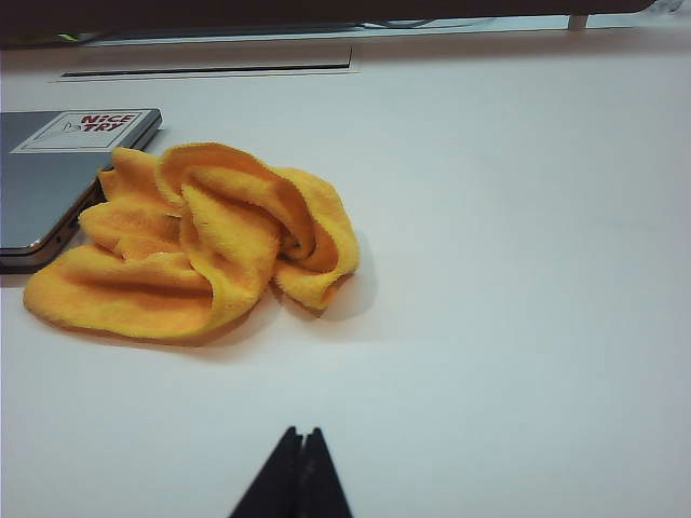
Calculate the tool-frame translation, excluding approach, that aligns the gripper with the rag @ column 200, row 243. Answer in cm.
8.4 to the left; 6.3 down
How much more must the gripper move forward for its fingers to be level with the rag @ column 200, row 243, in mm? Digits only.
188
